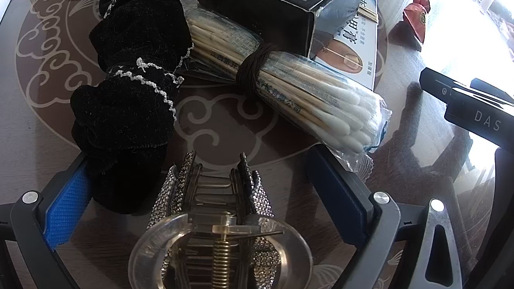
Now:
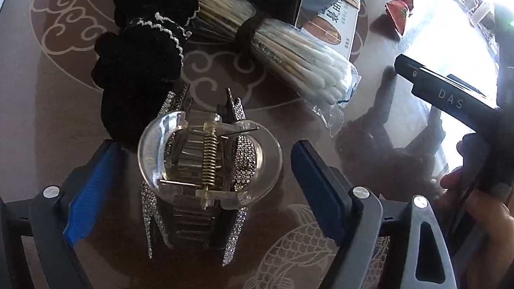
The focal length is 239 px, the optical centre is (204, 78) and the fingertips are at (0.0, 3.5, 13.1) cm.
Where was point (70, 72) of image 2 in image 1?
[54, 128]
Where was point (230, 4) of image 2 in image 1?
[227, 38]
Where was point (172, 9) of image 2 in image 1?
[158, 51]
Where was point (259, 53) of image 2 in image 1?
[267, 97]
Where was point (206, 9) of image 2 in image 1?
[199, 46]
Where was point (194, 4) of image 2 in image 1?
[187, 40]
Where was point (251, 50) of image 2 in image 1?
[256, 93]
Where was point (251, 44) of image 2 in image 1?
[256, 86]
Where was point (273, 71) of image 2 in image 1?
[285, 115]
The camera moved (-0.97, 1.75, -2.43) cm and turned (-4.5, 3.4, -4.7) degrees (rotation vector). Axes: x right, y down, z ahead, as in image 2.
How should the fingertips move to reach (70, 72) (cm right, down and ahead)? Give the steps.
Match in image 1: (54, 128)
Lens distortion: too large to triangulate
Depth by eye ≈ 14.5 cm
Right of the camera ≈ -9.1 cm
Down from the camera ≈ -0.4 cm
Offset = (right, down, depth) - fingertips = (-9.1, -0.4, 14.5) - (0.0, 3.5, 13.1) = (-9.1, -3.9, 1.4) cm
Is that point where the fingertips would close? no
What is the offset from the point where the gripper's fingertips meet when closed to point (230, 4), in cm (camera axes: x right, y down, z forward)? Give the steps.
Match in image 1: (227, 38)
Lens distortion: too large to triangulate
Depth by eye ≈ 14.9 cm
Right of the camera ≈ 1.7 cm
Down from the camera ≈ -4.8 cm
Offset = (right, down, depth) - fingertips = (1.7, -4.8, 14.9) - (0.0, 3.5, 13.1) = (1.7, -8.3, 1.8) cm
Is that point where the fingertips would close? no
